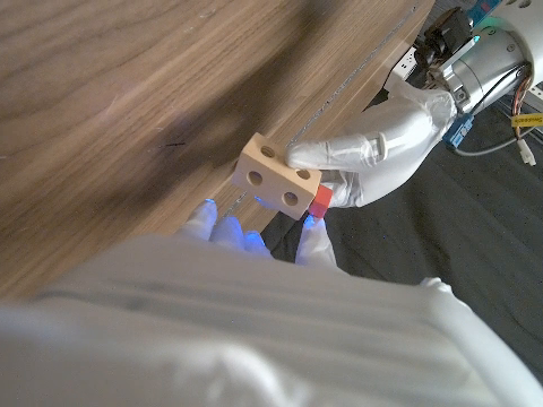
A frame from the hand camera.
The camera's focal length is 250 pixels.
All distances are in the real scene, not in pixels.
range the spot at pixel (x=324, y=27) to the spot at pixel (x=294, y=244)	47 centimetres
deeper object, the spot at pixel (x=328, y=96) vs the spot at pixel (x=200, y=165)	the spot at pixel (x=328, y=96)
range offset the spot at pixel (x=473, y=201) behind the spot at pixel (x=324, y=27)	41 centimetres
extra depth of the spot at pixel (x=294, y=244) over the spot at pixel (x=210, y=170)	37 centimetres
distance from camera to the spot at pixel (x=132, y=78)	18 centimetres
